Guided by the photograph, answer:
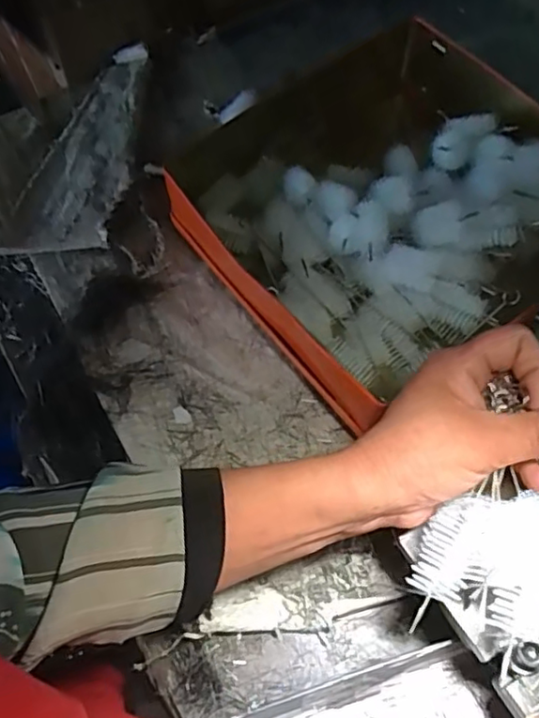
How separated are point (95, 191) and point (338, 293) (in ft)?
0.761

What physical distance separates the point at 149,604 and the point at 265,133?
0.380 meters

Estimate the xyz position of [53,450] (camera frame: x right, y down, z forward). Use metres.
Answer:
(-0.152, 0.064, 0.433)

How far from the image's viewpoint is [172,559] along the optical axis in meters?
0.294

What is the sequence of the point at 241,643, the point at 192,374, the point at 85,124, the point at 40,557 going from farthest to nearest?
the point at 85,124 > the point at 192,374 > the point at 241,643 > the point at 40,557

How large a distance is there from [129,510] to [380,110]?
0.439 meters

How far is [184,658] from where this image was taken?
14.87 inches

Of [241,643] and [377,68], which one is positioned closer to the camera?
[241,643]

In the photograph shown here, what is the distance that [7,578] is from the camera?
0.276 meters

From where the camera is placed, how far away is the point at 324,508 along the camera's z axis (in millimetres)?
302

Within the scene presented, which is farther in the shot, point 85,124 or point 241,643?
point 85,124

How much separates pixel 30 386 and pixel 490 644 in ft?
1.183

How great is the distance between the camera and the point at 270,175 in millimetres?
507

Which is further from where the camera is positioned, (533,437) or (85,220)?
(85,220)

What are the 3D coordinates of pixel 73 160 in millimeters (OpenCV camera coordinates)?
(-173, -172, 566)

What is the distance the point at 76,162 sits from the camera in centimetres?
56.4

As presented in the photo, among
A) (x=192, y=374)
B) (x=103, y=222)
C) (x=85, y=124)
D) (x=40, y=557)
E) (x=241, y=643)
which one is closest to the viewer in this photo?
(x=40, y=557)

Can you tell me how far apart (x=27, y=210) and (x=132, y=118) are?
0.128 meters

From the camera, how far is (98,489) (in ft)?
0.990

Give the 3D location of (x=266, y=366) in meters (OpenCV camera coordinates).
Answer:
(-0.003, 0.007, 0.475)

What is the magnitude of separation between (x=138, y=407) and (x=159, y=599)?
18.0cm

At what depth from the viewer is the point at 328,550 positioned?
404 millimetres

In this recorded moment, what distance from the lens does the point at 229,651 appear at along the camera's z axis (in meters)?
0.380
